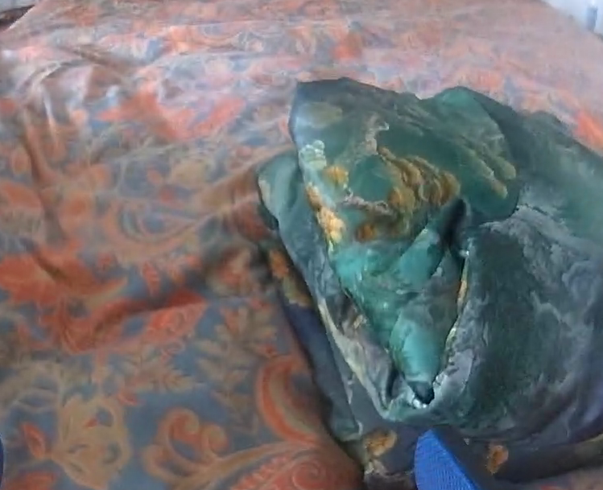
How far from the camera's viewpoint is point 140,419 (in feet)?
0.78

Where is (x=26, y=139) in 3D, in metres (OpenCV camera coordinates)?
(-0.294, -0.122, 0.474)

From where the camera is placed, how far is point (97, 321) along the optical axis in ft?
0.99

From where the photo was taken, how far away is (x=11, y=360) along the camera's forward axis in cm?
25.0

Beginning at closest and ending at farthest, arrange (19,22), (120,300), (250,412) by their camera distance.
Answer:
(250,412)
(120,300)
(19,22)

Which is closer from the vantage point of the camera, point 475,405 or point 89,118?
point 475,405

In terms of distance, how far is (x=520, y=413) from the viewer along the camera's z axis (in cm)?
20.0

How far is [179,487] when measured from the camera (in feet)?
0.70

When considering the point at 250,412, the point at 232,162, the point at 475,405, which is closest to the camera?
the point at 475,405

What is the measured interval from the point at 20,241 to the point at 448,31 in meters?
0.96

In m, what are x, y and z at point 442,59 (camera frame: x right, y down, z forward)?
(0.249, -0.314, 0.781)

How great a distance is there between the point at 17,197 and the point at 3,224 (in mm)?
63

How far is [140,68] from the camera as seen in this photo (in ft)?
2.35

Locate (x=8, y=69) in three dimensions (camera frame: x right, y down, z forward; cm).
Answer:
(-48.5, -31.6, 70.4)

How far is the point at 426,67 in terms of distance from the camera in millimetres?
722

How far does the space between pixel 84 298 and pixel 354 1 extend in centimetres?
111.1

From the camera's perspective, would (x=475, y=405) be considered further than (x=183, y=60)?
No

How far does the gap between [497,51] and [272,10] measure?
502 millimetres

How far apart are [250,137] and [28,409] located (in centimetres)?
33.0

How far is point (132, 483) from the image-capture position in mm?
209

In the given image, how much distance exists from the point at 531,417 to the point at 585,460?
0.202 feet

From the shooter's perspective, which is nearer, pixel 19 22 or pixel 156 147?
pixel 156 147

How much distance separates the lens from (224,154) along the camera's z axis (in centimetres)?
45.6
